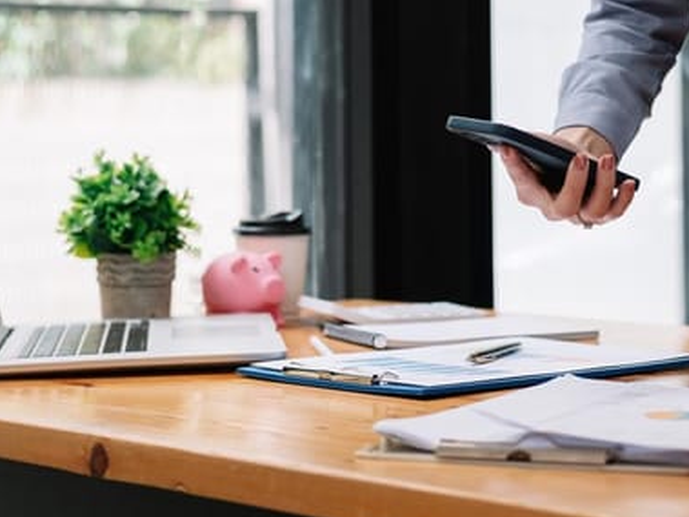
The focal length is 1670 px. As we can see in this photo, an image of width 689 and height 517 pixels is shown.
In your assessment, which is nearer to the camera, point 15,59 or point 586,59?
point 586,59

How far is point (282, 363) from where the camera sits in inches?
54.8

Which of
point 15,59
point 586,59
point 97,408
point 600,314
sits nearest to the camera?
point 97,408

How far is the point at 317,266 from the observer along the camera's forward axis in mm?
2764

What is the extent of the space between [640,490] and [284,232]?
1233 millimetres

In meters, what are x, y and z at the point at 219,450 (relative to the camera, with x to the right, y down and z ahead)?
(-0.07, 0.11, 0.99)

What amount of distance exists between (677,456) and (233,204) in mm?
1862

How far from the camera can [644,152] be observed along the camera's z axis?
10.8ft

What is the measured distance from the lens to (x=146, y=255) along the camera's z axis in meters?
1.90

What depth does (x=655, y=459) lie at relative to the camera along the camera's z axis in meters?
0.88

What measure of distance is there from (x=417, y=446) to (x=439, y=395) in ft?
0.89

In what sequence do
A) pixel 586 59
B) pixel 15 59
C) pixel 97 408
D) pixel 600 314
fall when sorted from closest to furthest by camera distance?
pixel 97 408, pixel 586 59, pixel 15 59, pixel 600 314

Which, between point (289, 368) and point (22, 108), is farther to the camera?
point (22, 108)

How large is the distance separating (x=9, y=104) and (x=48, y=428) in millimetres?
1423

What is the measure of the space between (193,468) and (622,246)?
2288 mm

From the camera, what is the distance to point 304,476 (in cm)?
91

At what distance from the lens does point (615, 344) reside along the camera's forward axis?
5.12 ft

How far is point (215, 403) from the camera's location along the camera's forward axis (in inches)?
48.2

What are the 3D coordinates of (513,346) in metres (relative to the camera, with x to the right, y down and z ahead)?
(0.15, 0.08, 1.44)

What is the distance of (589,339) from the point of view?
1643mm

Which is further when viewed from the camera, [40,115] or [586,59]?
[40,115]

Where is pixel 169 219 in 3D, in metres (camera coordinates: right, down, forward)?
(-0.20, -0.05, 1.94)

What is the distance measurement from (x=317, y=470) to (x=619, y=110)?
0.88 m
